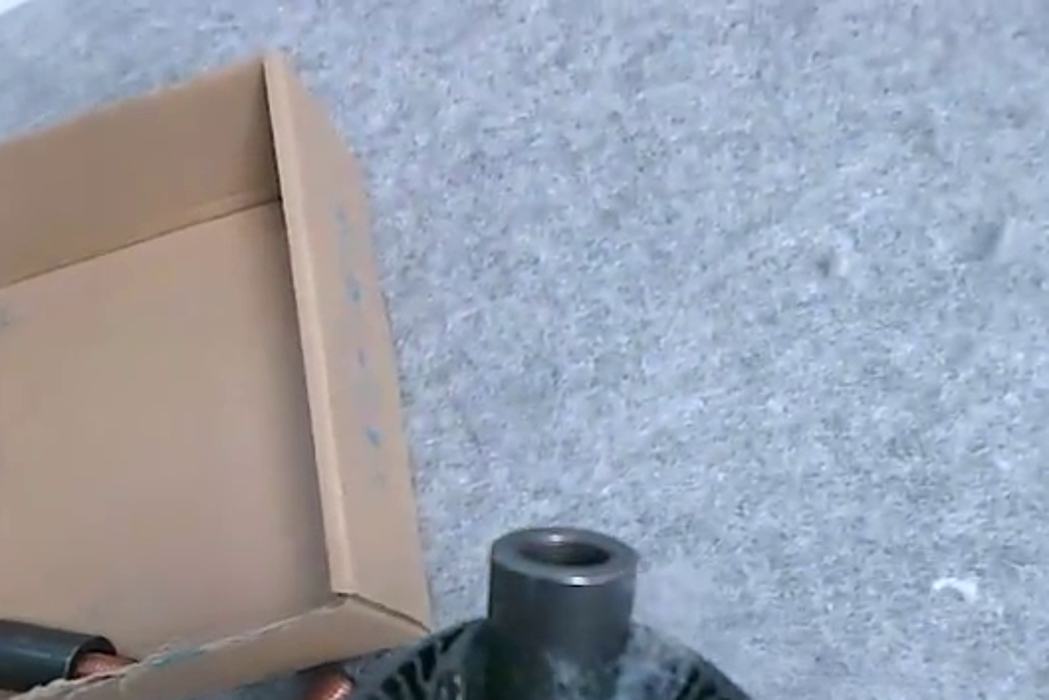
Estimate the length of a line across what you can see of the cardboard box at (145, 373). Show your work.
Real span ~ 16.0 cm
Edge pixels: (108, 108), (190, 695)
Span in pixels = sqrt((190 - 108)**2 + (695 - 108)**2) = 593 px
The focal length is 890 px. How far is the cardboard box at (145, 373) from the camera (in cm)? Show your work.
Distance from the camera = focal length * real span / span in pixels = 890 * 16.0 / 593 = 24.0 cm
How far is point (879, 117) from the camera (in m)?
0.26
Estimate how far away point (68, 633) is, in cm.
23.7
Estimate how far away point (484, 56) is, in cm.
29.4
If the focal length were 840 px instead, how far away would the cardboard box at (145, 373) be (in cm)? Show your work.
Distance from the camera = focal length * real span / span in pixels = 840 * 16.0 / 593 = 22.7 cm
